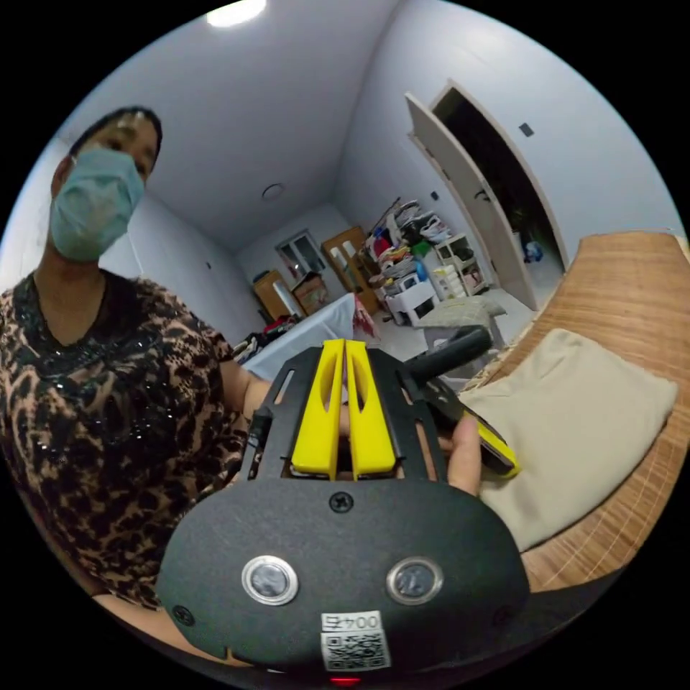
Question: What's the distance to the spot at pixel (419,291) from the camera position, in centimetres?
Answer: around 236.9 cm

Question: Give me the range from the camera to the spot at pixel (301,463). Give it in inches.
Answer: around 2.3 in

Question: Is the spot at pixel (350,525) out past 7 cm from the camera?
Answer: no

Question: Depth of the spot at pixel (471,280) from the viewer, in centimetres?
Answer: around 208.1 cm

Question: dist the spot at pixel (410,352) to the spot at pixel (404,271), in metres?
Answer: around 1.055 m

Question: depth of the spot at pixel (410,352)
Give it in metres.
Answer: around 2.043 m

